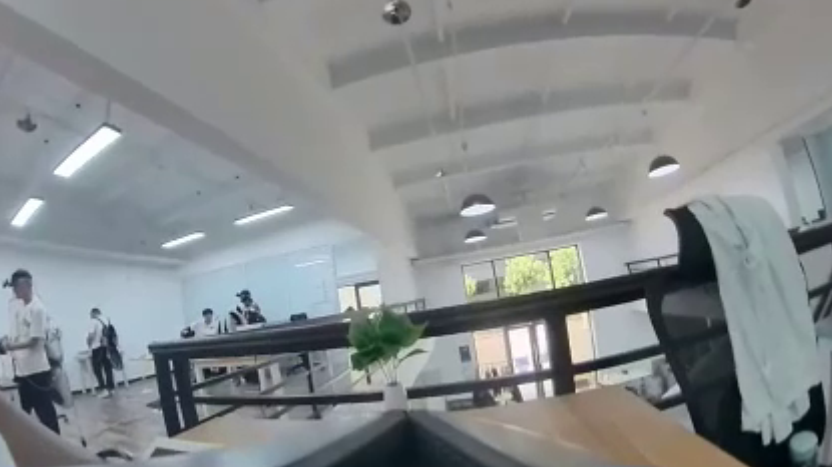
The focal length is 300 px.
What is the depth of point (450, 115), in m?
4.26
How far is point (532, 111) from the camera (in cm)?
407.9
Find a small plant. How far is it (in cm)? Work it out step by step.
Pixel: (383, 335)
Edge pixels: (374, 367), (398, 313)
Apparent size = sqrt((398 - 374)^2 + (367 - 313)^2) = 59 px
True size ≈ 11.4 cm
Distance from the camera = focal length * true size / apparent size = 300 * 11.4 / 59 = 58.0 cm
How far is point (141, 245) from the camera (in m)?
4.70
